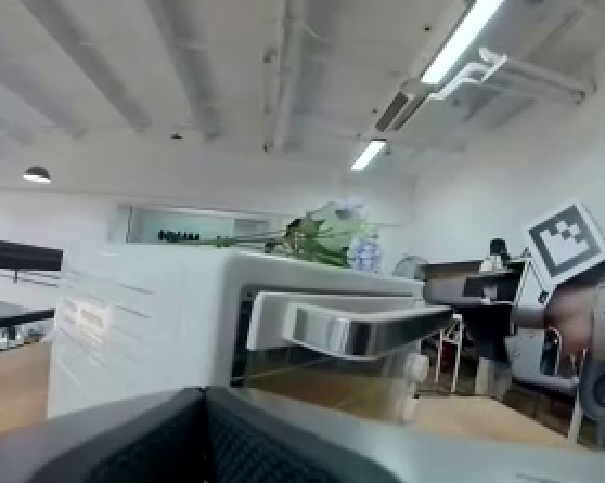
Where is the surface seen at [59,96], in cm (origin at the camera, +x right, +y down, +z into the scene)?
(-394.5, -252.1, 417.0)

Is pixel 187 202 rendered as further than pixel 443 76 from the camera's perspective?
Yes

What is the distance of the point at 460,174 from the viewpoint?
4937 mm

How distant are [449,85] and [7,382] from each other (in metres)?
3.53

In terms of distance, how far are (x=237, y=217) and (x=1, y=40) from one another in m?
4.72

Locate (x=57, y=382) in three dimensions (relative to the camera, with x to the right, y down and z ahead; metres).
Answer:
(-0.234, 0.148, 0.250)

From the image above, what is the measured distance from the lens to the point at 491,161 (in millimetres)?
4296

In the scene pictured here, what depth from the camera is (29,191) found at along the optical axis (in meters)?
4.93

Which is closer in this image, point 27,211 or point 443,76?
point 443,76

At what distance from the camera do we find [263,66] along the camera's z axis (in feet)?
11.79

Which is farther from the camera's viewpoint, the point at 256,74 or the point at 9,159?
the point at 9,159

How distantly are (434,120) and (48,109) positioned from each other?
6123mm

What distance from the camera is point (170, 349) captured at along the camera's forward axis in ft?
0.53

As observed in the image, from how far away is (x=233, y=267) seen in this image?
6.28 inches

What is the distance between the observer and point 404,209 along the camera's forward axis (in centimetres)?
624.6

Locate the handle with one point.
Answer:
(354,321)

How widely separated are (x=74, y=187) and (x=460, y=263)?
6722 millimetres

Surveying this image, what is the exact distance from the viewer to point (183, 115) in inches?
208.30
